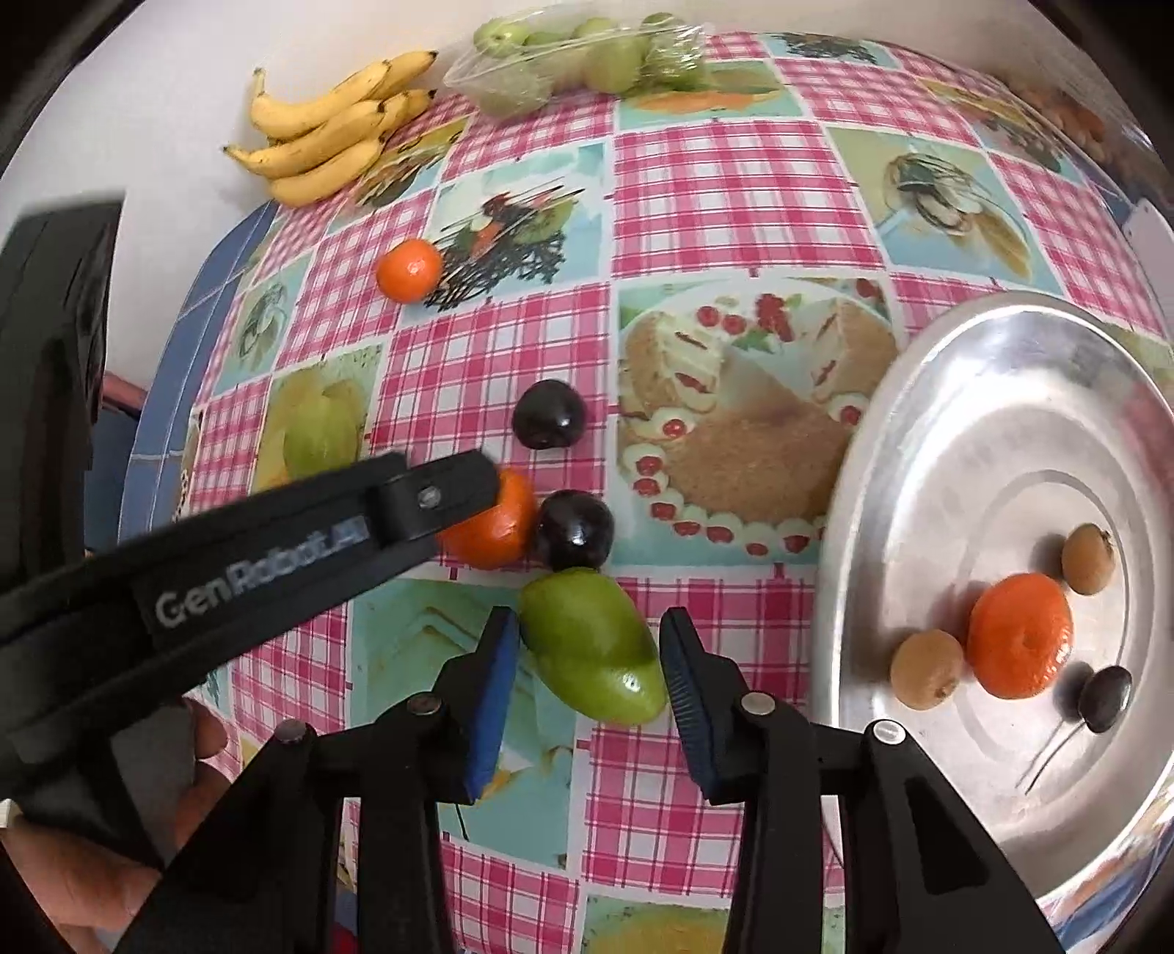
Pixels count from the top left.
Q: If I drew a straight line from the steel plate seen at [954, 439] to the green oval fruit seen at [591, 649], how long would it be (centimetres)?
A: 14.4 centimetres
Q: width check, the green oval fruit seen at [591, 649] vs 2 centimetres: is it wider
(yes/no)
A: yes
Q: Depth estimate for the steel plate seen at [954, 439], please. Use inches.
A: 4.7 inches
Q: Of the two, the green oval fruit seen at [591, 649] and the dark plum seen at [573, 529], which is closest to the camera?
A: the green oval fruit
